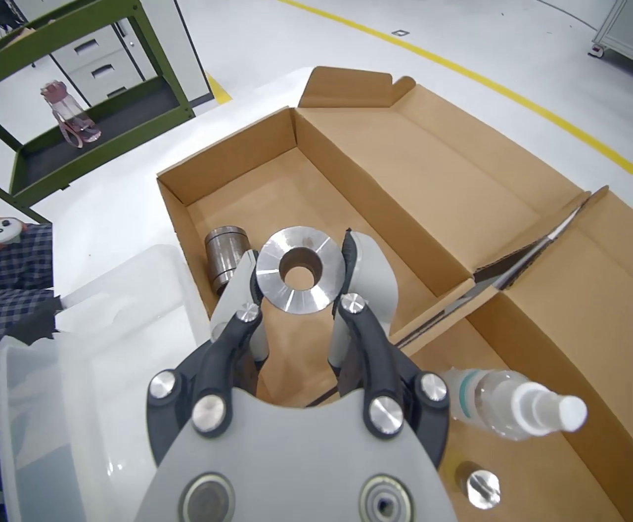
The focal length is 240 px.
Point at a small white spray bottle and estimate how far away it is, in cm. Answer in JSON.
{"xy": [505, 402], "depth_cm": 11.7}
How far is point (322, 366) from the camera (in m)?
0.240
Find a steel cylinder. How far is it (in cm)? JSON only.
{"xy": [226, 250], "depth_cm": 26.0}
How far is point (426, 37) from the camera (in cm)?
178.8
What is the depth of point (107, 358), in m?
0.275
